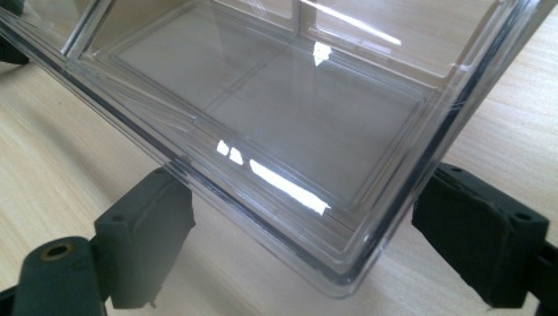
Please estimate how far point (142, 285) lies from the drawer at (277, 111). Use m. 0.147 m.
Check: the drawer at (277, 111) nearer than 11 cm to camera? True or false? False.
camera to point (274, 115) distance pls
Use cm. 19.6 cm.
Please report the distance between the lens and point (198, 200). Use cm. 16.4 cm.
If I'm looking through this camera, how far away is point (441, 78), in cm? 20.9 cm.
